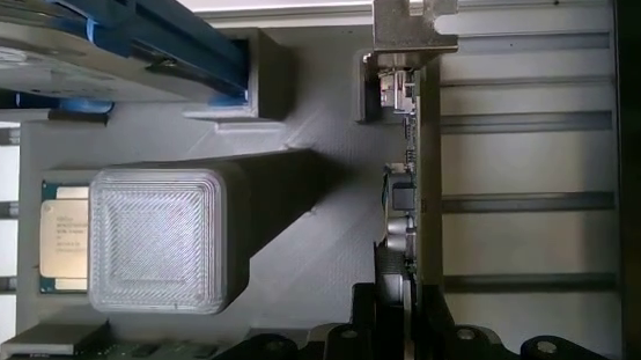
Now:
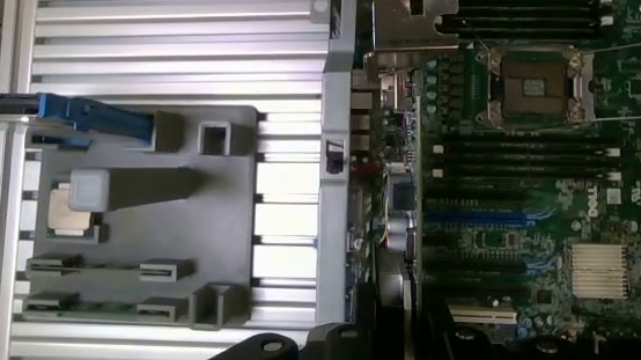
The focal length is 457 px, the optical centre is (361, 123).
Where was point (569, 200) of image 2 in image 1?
out of view
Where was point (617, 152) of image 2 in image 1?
out of view
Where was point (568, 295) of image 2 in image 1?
out of view
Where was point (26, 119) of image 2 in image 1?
out of view
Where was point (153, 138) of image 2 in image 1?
[252, 89]
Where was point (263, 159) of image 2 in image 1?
[456, 129]
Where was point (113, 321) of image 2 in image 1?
out of view
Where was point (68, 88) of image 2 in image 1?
hidden
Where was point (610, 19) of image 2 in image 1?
out of view
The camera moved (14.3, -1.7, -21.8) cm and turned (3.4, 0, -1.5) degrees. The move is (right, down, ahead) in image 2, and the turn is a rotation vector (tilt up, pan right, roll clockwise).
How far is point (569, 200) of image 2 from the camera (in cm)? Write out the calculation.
Match in image 1: out of view, so can't triangulate
Depth by eye ≈ 39.8 cm
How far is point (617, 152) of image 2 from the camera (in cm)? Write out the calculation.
Match in image 1: out of view, so can't triangulate
Depth by eye ≈ 39.5 cm
